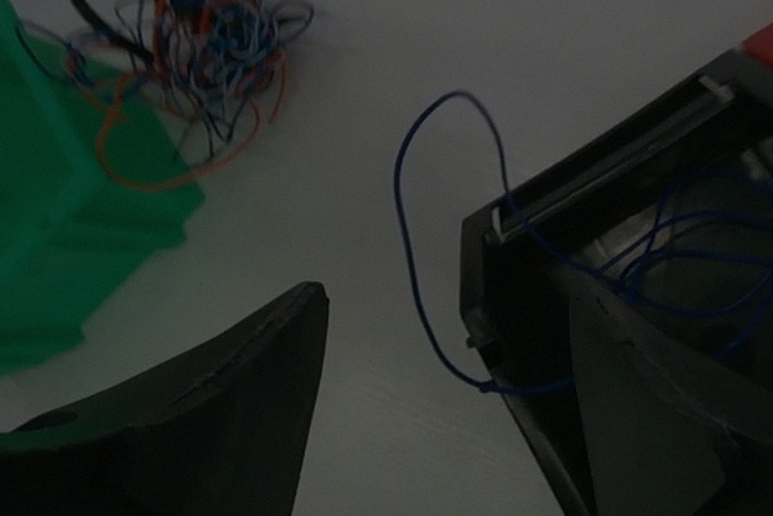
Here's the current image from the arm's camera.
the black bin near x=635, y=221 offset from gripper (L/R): 2.8 in right
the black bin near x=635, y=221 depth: 10.4 in
